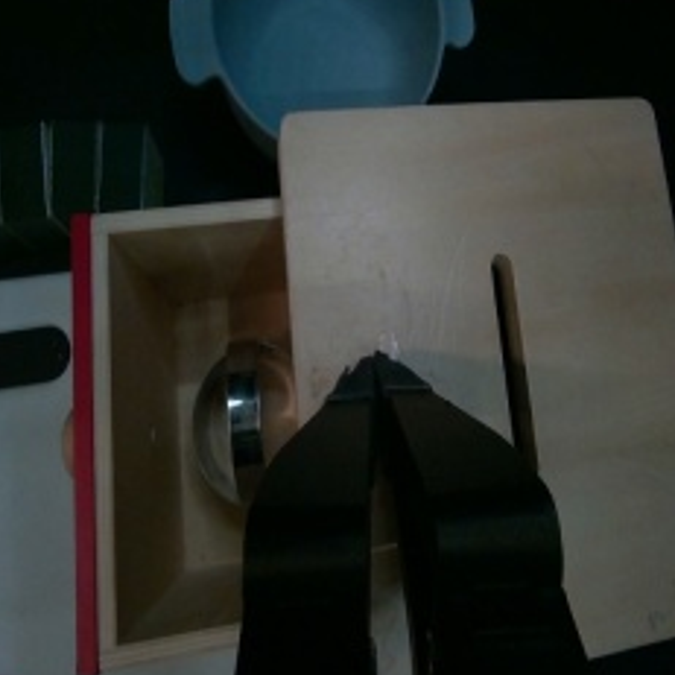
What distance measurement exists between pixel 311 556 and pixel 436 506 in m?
0.021

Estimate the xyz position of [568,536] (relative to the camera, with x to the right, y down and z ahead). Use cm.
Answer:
(7.2, 4.7, 14.1)

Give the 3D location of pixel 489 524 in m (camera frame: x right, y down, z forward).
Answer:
(0.024, 0.022, 0.071)

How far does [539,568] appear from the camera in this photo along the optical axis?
7.0 cm

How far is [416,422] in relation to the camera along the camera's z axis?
9.9cm

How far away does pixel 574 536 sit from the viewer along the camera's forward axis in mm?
141

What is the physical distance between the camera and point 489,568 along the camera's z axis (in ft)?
0.230

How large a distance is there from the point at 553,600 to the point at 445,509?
0.019 m

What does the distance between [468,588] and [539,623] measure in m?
0.011

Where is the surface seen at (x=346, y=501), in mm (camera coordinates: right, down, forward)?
(1, 20, 75)

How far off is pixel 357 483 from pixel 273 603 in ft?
0.066

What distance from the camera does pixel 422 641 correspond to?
100 mm

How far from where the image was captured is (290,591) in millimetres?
71

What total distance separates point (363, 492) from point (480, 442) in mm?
27

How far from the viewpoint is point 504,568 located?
0.230ft

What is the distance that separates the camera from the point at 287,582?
0.071 metres

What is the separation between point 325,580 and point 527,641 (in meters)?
0.030

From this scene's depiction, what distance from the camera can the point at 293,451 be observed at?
0.296 feet
